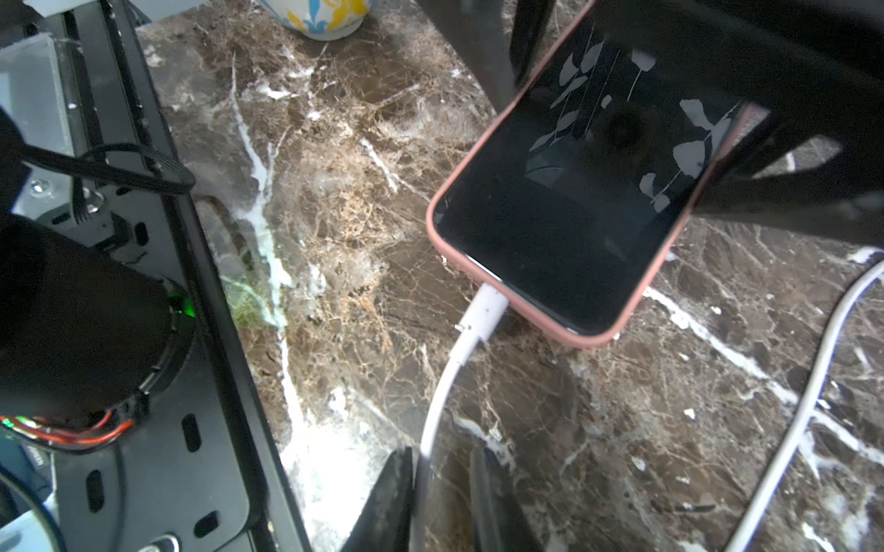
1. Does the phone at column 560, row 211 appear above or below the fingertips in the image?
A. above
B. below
A
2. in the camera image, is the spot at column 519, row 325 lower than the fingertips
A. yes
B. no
B
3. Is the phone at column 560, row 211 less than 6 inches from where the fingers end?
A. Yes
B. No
A
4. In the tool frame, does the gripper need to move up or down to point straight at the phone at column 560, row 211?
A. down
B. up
B
